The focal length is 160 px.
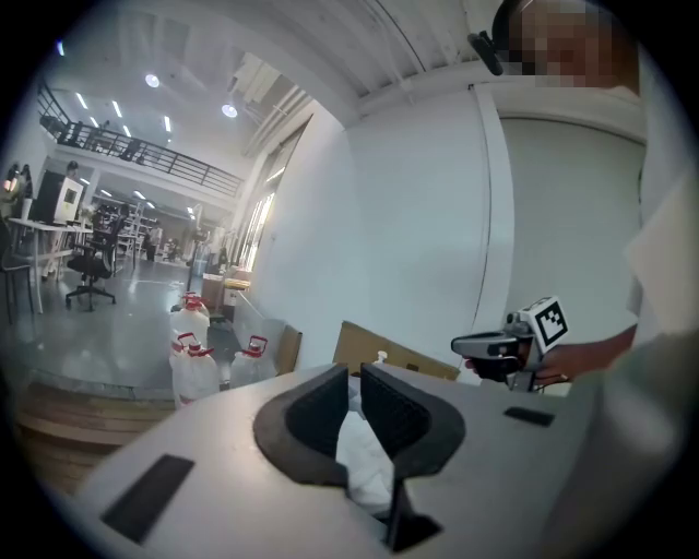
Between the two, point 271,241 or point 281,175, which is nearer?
point 271,241

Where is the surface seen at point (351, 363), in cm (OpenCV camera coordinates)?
(0.5, 45.3, 82.5)

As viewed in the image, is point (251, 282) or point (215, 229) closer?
point (251, 282)

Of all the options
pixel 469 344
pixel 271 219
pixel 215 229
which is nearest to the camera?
pixel 469 344

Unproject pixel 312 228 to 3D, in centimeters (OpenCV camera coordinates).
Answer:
(-30.4, -40.6, 129.9)

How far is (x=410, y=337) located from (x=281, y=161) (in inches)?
198.75

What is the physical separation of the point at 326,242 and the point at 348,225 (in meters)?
0.220

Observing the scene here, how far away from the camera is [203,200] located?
419.5 centimetres

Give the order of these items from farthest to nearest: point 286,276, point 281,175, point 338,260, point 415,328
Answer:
1. point 281,175
2. point 286,276
3. point 338,260
4. point 415,328

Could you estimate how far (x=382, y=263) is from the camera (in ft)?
2.728

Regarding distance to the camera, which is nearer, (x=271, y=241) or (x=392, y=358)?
(x=392, y=358)

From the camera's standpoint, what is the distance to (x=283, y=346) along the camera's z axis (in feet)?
3.941

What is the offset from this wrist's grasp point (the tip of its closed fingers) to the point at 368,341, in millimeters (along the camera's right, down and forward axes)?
(84, 260, 680)

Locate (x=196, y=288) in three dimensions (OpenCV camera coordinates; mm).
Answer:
(-3296, 223, 2776)

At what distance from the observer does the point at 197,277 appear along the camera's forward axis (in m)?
3.521

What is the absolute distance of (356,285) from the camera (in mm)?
915

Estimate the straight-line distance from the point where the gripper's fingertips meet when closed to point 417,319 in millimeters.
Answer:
641

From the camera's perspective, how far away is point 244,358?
32.30 inches

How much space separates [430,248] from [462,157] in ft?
1.697

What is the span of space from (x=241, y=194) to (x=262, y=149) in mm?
1868

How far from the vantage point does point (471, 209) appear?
58.7cm

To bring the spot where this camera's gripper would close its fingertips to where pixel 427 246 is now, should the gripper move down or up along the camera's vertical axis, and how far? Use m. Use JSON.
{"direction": "up", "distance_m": 0.199}

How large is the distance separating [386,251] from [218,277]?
8.358 feet

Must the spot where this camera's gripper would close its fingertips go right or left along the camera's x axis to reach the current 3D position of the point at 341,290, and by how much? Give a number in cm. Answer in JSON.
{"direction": "left", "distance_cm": 6.1}

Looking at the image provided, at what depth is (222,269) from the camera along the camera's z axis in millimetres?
4212

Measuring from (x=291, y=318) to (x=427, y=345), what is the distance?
104.8 cm

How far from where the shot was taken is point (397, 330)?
0.722m
